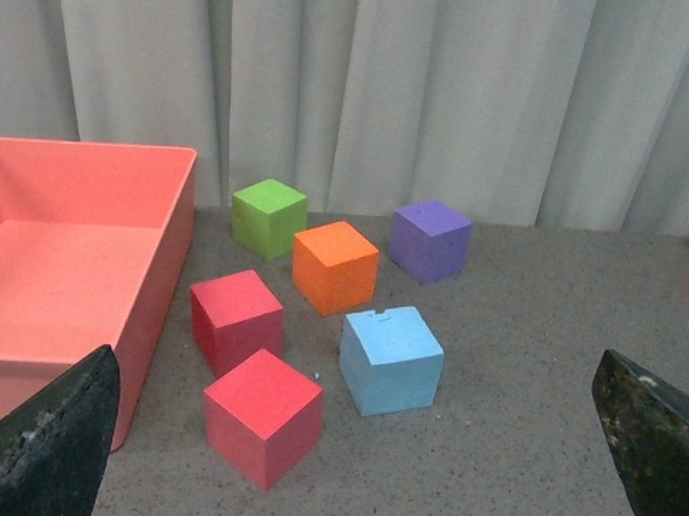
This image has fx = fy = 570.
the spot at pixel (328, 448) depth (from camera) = 0.419 m
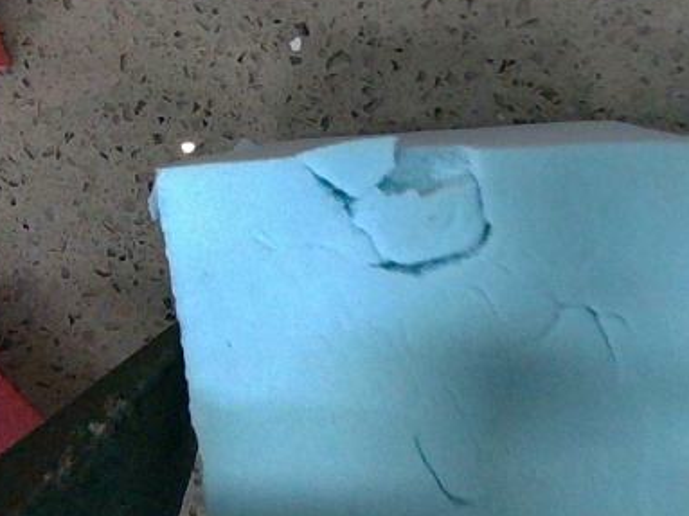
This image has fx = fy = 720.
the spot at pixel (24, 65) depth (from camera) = 0.133 m
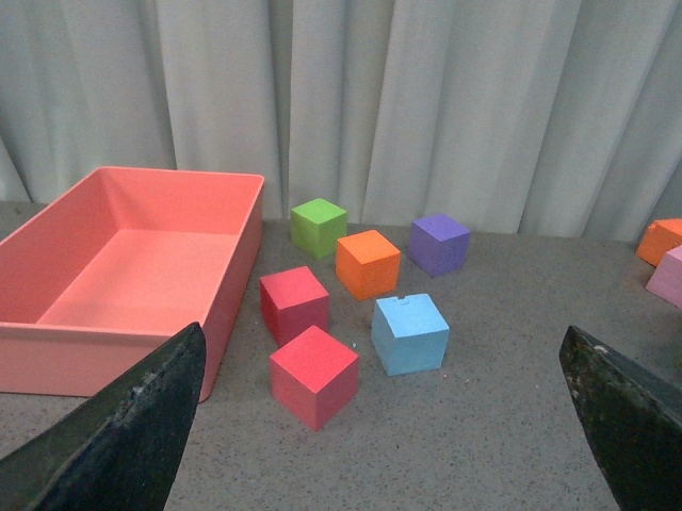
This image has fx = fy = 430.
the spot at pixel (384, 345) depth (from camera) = 0.448 m
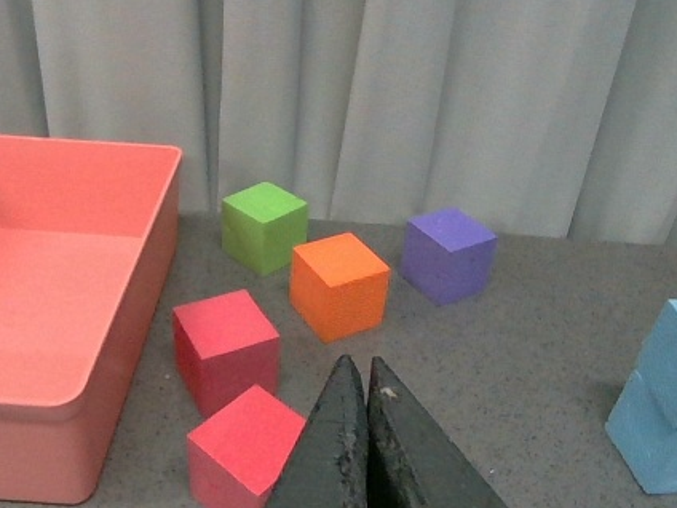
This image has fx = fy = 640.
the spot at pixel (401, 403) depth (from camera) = 0.087 m
